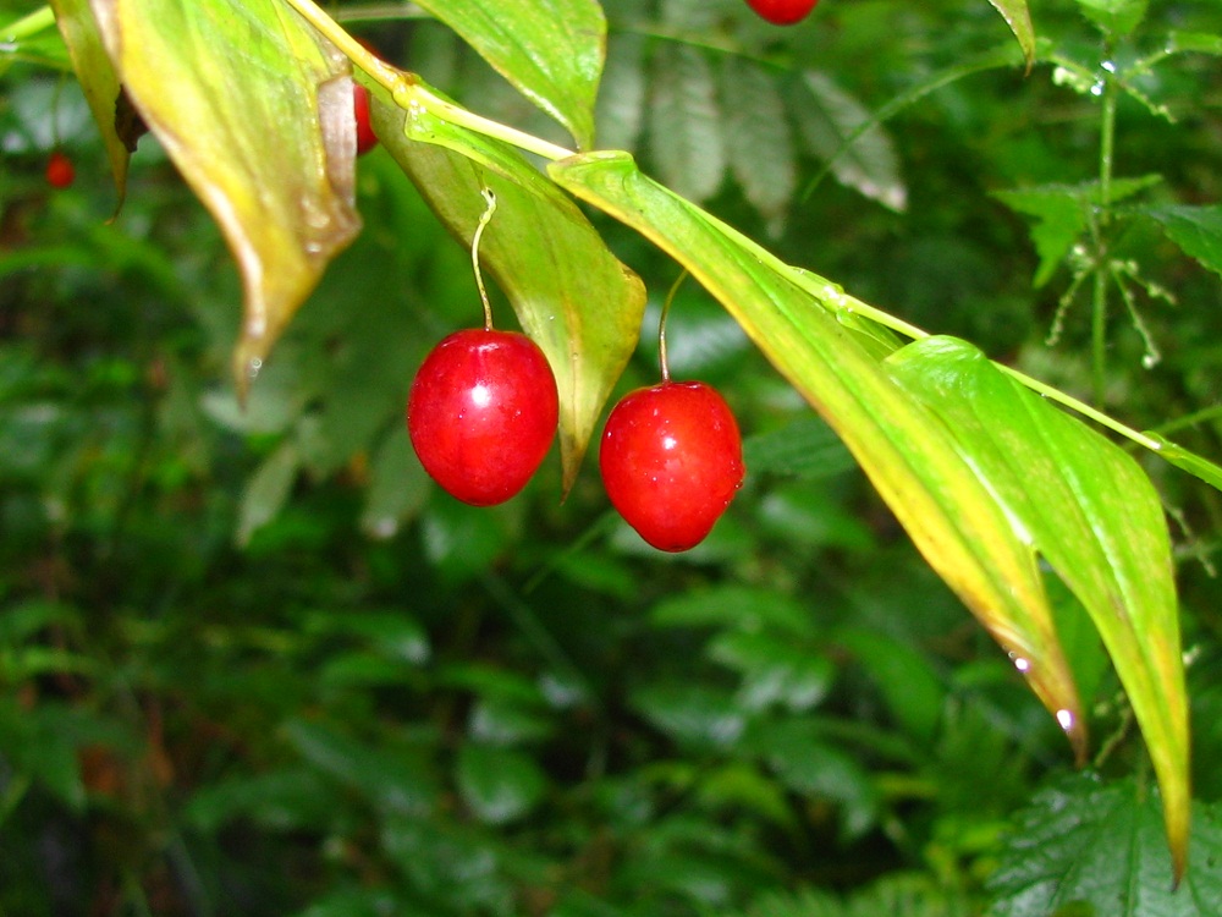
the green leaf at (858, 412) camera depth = 0.114 m
